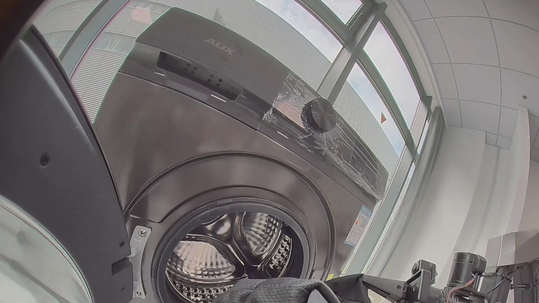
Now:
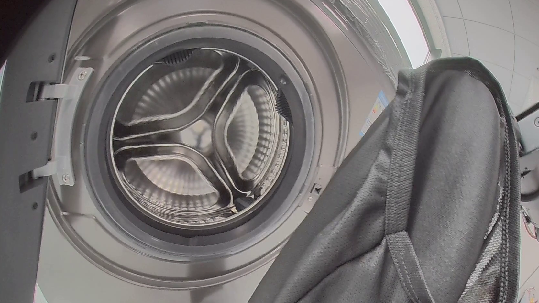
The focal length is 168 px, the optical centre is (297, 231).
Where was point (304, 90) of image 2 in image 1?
[301, 230]
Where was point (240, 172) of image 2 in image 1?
[253, 249]
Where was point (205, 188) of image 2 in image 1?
[224, 262]
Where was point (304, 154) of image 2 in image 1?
[302, 267]
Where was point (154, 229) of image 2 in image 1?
out of view
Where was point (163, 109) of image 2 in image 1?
hidden
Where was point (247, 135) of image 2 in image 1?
[259, 222]
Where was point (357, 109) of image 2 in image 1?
[342, 227]
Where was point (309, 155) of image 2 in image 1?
[305, 266]
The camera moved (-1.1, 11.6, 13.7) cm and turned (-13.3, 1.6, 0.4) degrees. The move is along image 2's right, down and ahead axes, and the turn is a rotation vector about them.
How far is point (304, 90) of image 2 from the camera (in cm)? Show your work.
Match in image 1: (301, 230)
Lens distortion: too large to triangulate
Estimated depth ≈ 18.9 cm
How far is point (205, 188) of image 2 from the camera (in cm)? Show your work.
Match in image 1: (224, 262)
Lens distortion: too large to triangulate
Estimated depth ≈ 47.4 cm
